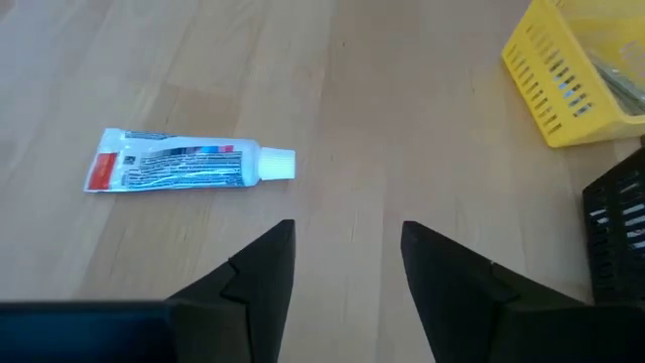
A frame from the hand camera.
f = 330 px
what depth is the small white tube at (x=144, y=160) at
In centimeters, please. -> 16.5 cm
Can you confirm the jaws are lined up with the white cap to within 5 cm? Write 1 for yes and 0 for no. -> 1
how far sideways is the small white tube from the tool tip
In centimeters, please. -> left: 10.0 cm
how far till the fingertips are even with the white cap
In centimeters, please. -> 6.9 cm
